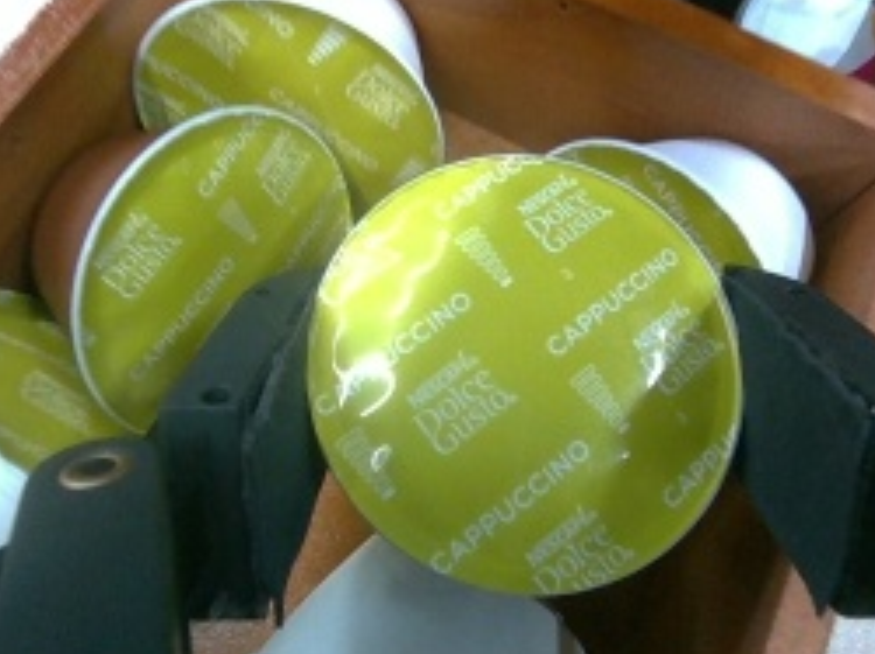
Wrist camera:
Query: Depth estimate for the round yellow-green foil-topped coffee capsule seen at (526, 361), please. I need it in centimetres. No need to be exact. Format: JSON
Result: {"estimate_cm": 8}
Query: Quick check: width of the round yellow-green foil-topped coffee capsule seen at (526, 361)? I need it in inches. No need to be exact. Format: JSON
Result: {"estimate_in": 2}
